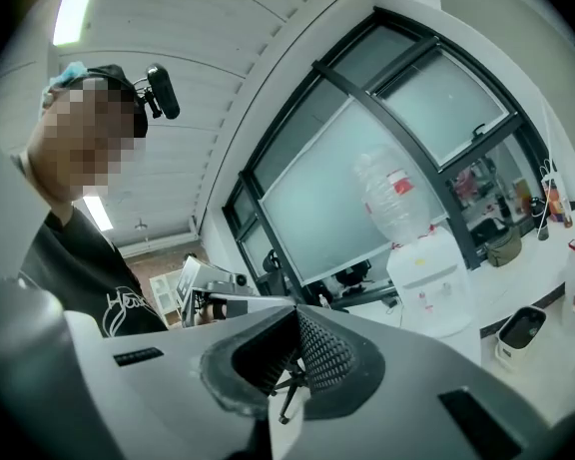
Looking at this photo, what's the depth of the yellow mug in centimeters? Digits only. not found
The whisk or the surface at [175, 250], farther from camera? not in frame
How far off is the surface at [397, 167] from the dispenser @ [432, 282] in centimeters? Digits only. 50.0
